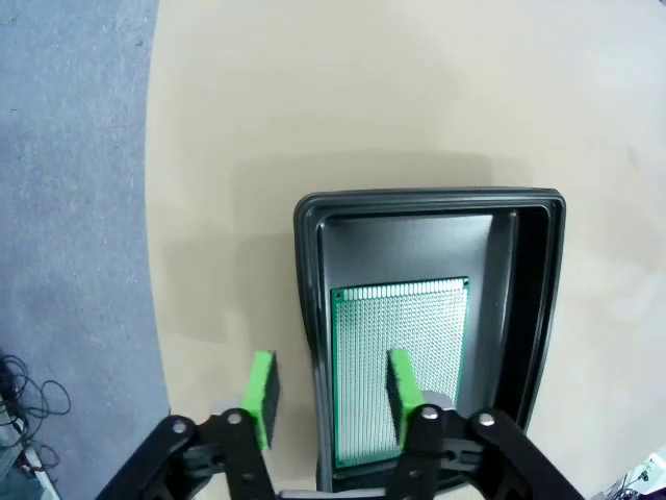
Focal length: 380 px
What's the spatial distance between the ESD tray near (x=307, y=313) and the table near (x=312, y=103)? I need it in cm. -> Around 9.5cm.
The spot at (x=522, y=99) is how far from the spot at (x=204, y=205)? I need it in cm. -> That's roughly 18.5cm.
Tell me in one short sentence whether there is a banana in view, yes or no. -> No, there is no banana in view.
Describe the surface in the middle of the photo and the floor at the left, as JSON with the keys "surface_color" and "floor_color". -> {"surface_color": "beige", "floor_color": "blue-grey"}
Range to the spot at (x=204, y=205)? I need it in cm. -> About 16.3cm.
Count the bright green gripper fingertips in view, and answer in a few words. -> Two green fingertips.
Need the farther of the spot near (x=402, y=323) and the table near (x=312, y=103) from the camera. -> the spot near (x=402, y=323)
